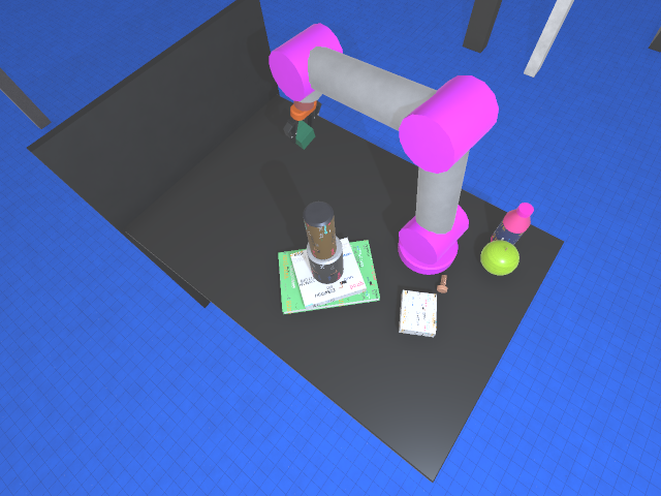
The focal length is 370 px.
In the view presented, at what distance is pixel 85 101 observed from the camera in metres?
2.183

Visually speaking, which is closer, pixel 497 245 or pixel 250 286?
pixel 497 245

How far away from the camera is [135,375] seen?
55.86 inches

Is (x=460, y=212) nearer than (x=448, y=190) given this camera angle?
No

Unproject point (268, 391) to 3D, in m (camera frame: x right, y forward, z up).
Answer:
(-0.232, 1.366, -0.532)

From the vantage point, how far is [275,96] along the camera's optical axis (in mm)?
1188

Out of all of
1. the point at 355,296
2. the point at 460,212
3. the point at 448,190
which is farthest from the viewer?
the point at 355,296

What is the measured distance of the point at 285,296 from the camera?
0.846m

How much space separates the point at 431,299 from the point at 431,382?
17.4 centimetres

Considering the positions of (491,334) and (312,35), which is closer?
(312,35)

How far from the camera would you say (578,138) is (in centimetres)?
184.4

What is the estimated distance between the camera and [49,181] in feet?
6.256

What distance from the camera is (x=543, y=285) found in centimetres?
149.7

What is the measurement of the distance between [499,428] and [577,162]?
1306 millimetres

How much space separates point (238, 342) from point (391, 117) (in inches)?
44.73

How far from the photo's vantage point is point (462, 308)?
0.827 m

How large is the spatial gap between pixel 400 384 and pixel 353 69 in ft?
2.019

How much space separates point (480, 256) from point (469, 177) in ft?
3.416

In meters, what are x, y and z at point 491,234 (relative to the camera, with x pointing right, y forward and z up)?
(0.399, 0.911, 0.035)

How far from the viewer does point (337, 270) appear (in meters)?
0.780

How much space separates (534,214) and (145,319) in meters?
1.753

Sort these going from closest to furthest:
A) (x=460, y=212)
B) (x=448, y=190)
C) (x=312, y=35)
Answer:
(x=448, y=190), (x=312, y=35), (x=460, y=212)

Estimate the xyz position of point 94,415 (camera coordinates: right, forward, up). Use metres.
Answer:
(-0.874, 1.359, -0.621)
